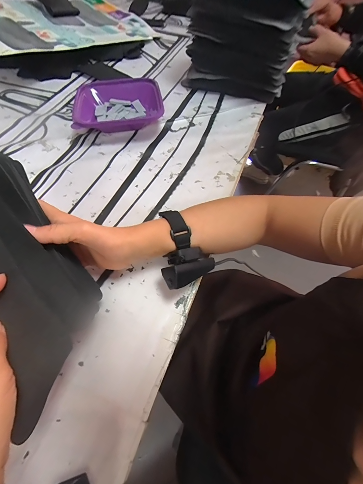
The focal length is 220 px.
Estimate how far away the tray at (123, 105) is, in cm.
49.1
